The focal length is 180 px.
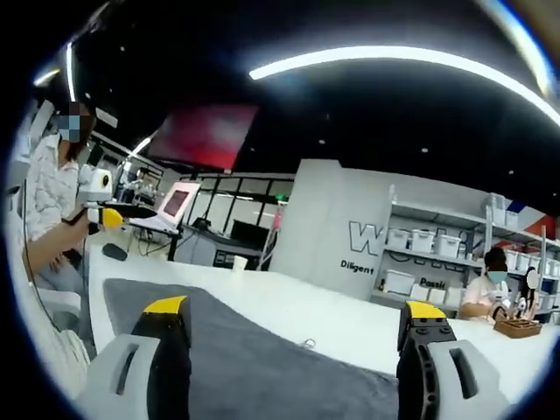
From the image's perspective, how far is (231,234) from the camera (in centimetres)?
419.2

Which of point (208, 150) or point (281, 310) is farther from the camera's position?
point (208, 150)

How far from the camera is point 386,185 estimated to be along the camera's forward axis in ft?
9.12

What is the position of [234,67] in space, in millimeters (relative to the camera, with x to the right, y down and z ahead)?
(-725, -1942, 1700)

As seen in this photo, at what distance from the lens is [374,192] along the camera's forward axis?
2.83 metres

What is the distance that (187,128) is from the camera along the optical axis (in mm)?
755

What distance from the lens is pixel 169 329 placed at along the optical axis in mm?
63

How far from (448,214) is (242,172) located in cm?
490.9

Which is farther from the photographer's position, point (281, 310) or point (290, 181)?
point (290, 181)

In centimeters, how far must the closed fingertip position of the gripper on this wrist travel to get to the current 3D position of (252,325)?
33.9

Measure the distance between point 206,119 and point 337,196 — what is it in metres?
2.62

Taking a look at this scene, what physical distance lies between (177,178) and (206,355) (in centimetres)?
743.8

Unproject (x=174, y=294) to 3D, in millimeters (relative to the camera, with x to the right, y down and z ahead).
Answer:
(-299, 193, 376)

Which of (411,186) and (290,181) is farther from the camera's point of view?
(290,181)

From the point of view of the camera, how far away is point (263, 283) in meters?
0.89

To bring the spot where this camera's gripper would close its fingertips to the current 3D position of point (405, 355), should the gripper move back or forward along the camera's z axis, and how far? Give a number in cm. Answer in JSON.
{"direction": "back", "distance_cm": 7.2}

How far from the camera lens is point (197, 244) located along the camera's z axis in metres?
2.43

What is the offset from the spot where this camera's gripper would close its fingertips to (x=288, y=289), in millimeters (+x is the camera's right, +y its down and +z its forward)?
(-27, 309, 786)

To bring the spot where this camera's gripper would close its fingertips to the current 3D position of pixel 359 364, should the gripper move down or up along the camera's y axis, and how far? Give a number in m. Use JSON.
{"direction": "down", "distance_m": 0.258}

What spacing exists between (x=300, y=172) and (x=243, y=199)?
2052mm

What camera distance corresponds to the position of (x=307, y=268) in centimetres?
285.6

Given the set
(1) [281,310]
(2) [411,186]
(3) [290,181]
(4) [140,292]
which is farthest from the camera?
(3) [290,181]

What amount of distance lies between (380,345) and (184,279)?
25.44 inches

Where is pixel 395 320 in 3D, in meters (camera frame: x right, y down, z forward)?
(0.475, 0.466, 0.657)

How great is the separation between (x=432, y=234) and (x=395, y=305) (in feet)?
3.97

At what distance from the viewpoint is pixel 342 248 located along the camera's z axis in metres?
2.83

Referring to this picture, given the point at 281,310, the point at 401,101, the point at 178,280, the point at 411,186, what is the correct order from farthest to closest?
the point at 411,186
the point at 401,101
the point at 281,310
the point at 178,280
